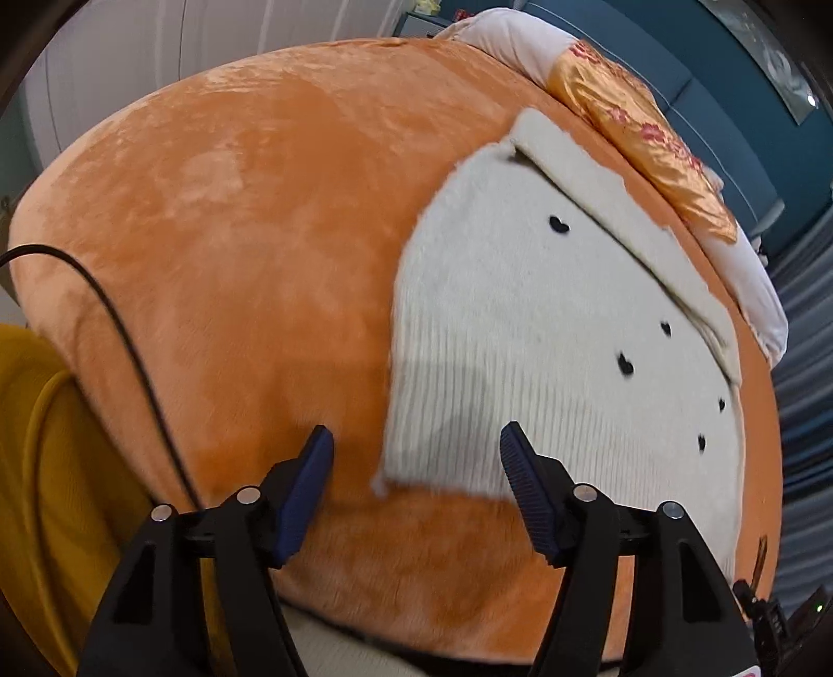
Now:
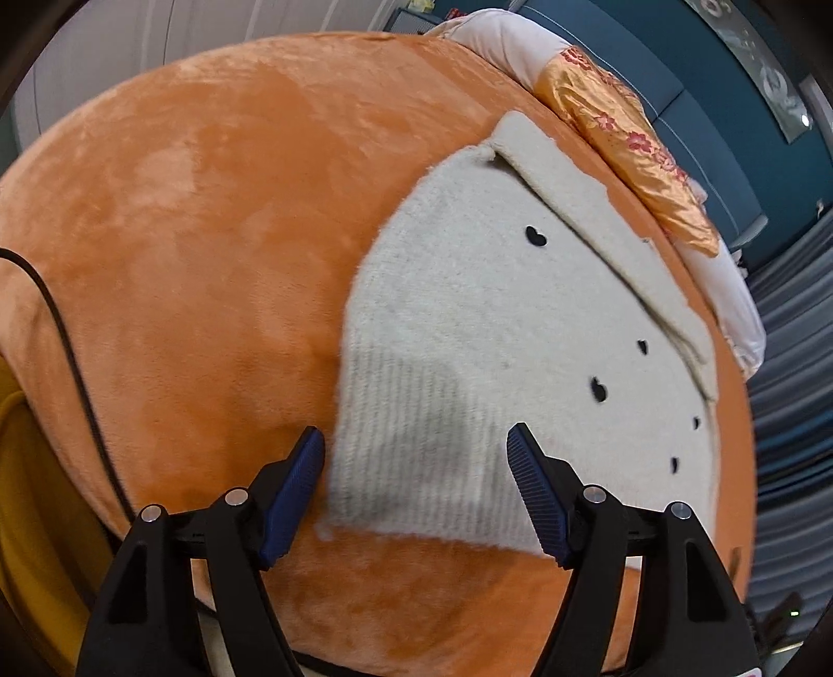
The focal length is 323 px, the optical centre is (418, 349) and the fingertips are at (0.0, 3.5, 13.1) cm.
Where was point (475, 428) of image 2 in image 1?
[514, 394]
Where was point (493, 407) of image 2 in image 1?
[529, 376]
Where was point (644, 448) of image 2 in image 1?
[671, 424]
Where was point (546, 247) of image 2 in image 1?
[569, 234]
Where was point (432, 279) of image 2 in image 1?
[468, 262]
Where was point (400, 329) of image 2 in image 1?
[443, 303]
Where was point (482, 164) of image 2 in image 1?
[504, 159]
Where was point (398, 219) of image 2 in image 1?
[433, 209]
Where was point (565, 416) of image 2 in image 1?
[595, 388]
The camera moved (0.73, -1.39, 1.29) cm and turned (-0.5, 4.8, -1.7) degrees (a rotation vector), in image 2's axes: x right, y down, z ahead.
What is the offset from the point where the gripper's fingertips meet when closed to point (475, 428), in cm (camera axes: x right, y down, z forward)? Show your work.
Same point in image 1: (514, 394)
Lens distortion: small
With the camera's turn undone = (514, 394) rotated by (0.5, -4.8, 1.7) degrees = (484, 393)
Disparity in y = 393 - 428 = -35 px
Pixels from centre = 393 - 349 = 44 px
Depth = (focal length · move down - pixels from centre · move ahead) / disparity = (323 · (-1.39) - 44 · 1.29) / (-35) = (-448.97 - 56.76) / (-35) = -505.73 / (-35) = 14.4 cm
Right of the camera ≈ 2.6 cm
Down from the camera ≈ 3.7 cm
From the fingertips = (right, down, depth) - fingertips = (2.6, 3.7, 14.4) - (0.0, 3.5, 13.1) = (2.6, 0.2, 1.3) cm
Between the fingers? maybe
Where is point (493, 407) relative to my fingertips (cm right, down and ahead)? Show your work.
Same point in image 1: (529, 376)
Lens distortion: small
With the camera's turn undone = (529, 376) rotated by (0.5, -4.8, 1.7) degrees = (499, 375)
Disparity in y = 375 - 407 = -32 px
Pixels from centre = 375 - 349 = 26 px
Depth = (focal length · move down - pixels from centre · move ahead) / disparity = (323 · (-1.39) - 26 · 1.29) / (-32) = (-448.97 - 33.54) / (-32) = -482.51 / (-32) = 15.1 cm
Right of the camera = (x - centre x) · depth / focal length = (493 - 418) · 15.1 / 323 = 3.5 cm
Down from the camera = (y - centre y) · depth / focal length = (407 - 349) · 15.1 / 323 = 2.7 cm
From the fingertips = (right, down, depth) - fingertips = (3.5, 2.7, 15.1) - (0.0, 3.5, 13.1) = (3.5, -0.8, 2.0) cm
Between the fingers? no
